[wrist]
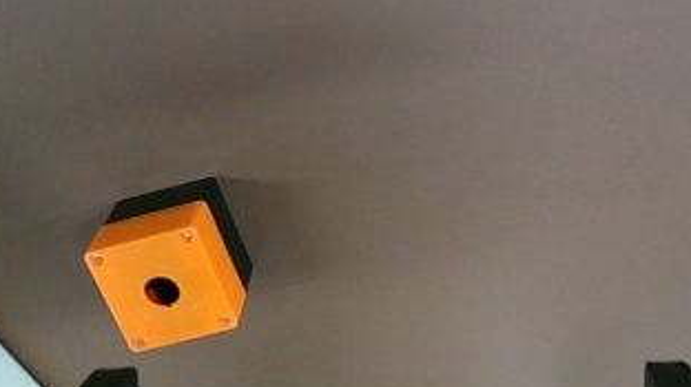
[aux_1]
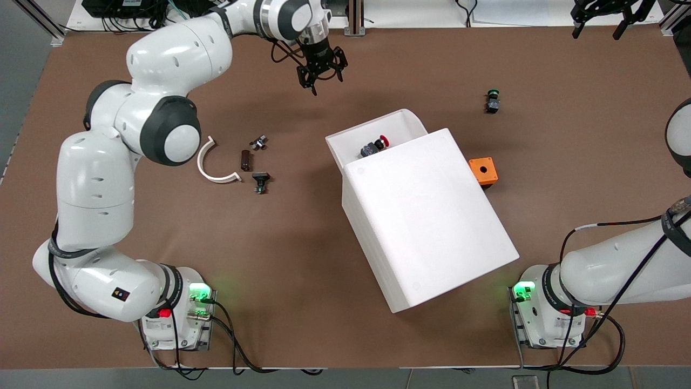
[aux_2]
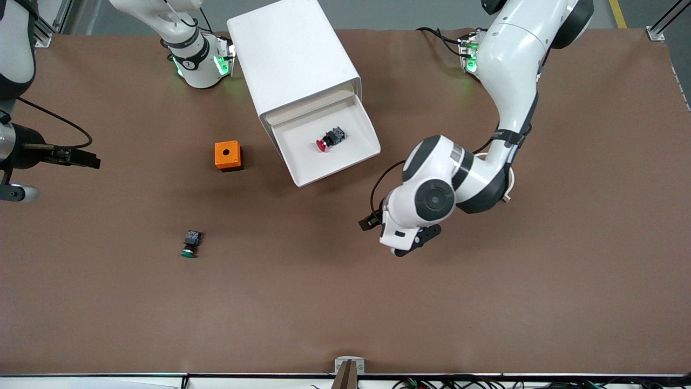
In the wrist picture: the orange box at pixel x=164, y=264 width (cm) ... 8.7
